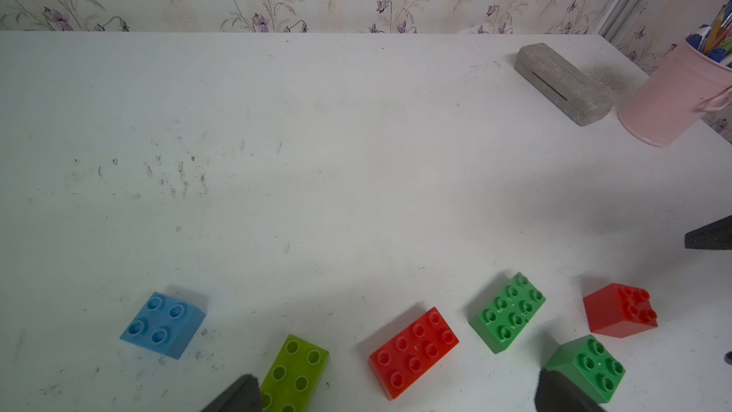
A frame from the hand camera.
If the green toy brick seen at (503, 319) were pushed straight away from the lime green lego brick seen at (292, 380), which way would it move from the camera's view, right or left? right
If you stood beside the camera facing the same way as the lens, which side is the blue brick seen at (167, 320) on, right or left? left
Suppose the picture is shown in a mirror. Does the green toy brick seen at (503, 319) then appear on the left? yes
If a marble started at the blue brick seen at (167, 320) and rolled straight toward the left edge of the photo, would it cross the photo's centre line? no
